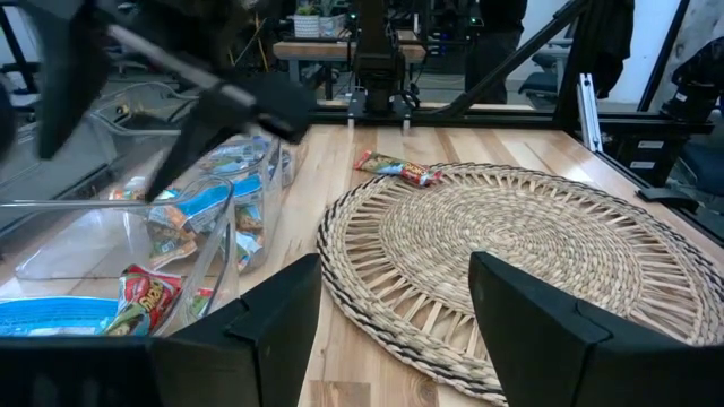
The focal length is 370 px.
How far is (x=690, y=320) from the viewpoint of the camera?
0.29 meters

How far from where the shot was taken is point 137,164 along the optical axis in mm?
507

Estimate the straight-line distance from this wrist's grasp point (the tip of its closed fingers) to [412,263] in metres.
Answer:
0.24

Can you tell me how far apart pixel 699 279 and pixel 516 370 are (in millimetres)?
373

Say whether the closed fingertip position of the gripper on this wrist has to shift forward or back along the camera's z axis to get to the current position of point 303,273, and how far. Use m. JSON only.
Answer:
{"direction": "back", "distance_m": 0.019}

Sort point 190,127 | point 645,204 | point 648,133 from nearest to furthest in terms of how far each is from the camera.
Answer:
point 190,127, point 645,204, point 648,133

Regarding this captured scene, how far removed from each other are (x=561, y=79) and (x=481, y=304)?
0.71m

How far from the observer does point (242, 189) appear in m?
0.36

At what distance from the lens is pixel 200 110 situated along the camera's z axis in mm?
206

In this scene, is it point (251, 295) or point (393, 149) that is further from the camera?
point (393, 149)

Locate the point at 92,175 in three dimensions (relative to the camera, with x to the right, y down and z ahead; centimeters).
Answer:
(-35.6, -4.1, 47.3)

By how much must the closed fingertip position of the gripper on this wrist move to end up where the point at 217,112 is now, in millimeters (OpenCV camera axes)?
(-95, -73, 100)

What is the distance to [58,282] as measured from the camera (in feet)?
1.07

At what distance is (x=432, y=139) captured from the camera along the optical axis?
65.4 cm

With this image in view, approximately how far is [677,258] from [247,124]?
0.41 meters

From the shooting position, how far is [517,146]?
62.8 centimetres

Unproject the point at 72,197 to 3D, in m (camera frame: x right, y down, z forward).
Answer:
(-0.359, -0.012, 0.445)

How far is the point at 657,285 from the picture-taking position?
326 mm

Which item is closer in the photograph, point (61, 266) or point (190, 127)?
point (190, 127)

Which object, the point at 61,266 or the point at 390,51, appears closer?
the point at 61,266

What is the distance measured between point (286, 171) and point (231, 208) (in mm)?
257

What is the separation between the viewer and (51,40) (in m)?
0.18

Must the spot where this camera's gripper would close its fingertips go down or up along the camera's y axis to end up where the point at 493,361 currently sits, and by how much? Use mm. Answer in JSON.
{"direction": "down", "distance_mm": 19}

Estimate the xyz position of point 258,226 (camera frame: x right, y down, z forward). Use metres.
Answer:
(-0.102, 0.019, 0.352)

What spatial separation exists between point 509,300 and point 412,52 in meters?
0.66

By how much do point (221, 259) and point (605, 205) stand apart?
438 millimetres

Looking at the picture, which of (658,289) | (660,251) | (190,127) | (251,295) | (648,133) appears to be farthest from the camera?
(648,133)
